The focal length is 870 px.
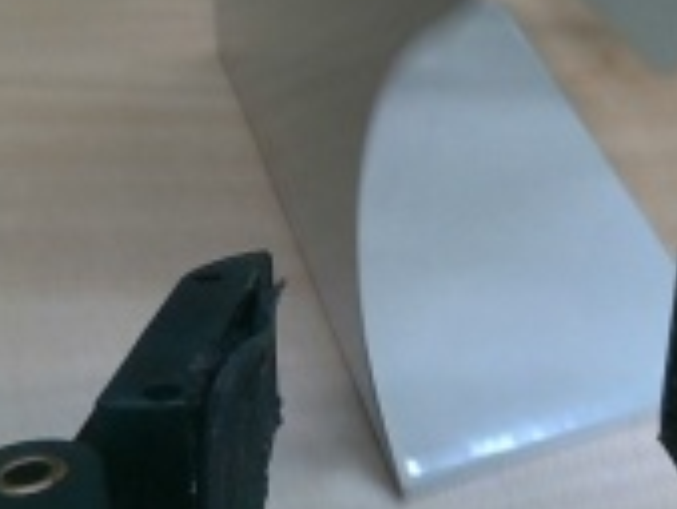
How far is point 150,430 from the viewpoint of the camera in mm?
71

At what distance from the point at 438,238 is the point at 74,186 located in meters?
0.088

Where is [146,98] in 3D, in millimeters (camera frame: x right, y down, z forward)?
(-50, -41, 230)

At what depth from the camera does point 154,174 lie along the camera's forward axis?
8.48 inches

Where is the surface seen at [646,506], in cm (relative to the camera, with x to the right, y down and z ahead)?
(6.3, 5.1, 17.1)

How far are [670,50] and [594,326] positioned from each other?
10.5 cm

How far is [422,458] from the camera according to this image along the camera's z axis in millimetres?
175

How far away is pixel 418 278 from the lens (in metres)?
0.201

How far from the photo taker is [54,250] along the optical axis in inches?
7.90

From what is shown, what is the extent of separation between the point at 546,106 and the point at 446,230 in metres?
0.054

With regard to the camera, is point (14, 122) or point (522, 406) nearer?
point (522, 406)

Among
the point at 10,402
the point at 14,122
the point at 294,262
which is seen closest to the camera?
the point at 10,402

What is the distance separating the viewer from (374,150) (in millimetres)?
224

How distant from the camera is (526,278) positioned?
203 mm

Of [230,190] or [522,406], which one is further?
[230,190]

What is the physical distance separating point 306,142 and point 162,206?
4.6 cm

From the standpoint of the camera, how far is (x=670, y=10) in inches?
10.41

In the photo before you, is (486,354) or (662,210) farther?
(662,210)

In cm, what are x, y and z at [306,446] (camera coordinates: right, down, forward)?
(-0.6, 3.9, 17.6)

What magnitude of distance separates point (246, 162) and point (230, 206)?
1.5cm

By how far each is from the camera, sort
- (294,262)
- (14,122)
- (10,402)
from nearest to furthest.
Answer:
1. (10,402)
2. (294,262)
3. (14,122)

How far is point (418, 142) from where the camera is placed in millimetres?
226

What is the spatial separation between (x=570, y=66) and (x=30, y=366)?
16.5 centimetres
